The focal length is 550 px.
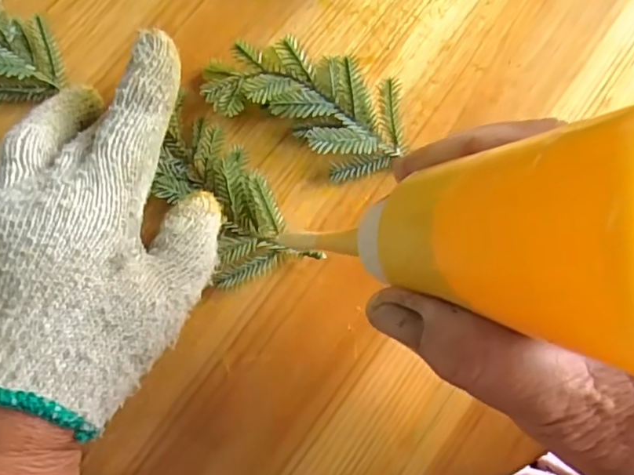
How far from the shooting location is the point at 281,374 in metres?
0.27

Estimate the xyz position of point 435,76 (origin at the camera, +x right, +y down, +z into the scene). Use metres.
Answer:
(0.065, -0.089, 0.305)

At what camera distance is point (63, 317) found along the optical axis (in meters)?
0.20

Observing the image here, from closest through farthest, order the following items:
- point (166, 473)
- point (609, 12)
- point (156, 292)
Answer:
point (156, 292)
point (166, 473)
point (609, 12)

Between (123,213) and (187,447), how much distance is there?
113 millimetres

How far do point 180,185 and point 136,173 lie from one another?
0.04 meters

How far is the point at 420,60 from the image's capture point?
30.7cm

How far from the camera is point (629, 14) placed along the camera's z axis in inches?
12.50

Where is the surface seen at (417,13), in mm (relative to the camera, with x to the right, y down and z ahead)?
(56, -127, 314)

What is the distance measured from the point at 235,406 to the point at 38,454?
0.09 meters

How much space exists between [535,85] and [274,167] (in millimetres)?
150

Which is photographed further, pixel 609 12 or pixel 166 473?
pixel 609 12

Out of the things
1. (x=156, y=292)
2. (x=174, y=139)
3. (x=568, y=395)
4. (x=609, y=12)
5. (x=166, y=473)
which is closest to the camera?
(x=568, y=395)

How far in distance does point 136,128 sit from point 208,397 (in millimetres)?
129

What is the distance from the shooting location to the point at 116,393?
0.21 meters

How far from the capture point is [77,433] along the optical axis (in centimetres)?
20.3

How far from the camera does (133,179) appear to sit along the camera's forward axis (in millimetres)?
234

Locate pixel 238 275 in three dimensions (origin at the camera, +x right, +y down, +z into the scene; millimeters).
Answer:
(-39, 19, 272)

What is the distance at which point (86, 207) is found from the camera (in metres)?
0.22

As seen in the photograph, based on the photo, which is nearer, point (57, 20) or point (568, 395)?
point (568, 395)

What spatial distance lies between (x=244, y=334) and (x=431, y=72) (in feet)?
0.57

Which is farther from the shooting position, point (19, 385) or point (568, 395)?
point (19, 385)

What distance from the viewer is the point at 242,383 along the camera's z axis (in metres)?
0.26
